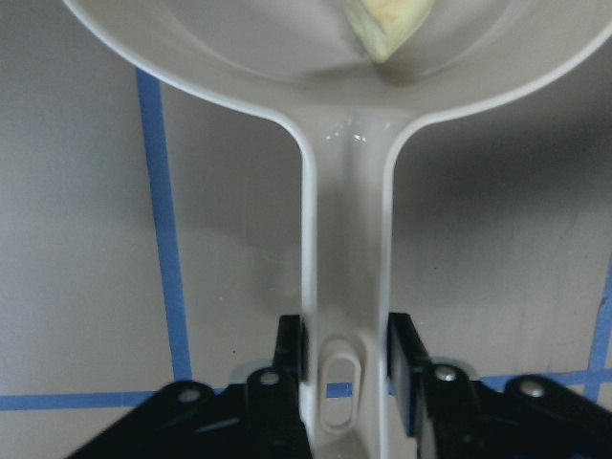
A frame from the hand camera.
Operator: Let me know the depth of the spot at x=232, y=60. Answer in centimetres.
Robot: 19.2 cm
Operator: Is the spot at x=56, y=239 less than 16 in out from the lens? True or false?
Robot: true
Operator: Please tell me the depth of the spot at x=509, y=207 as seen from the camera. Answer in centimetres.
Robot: 22.6 cm
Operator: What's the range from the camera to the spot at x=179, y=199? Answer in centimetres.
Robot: 21.5 cm
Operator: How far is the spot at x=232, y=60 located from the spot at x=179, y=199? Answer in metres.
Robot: 0.069 m
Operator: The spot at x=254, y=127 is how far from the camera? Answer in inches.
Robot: 8.2 in
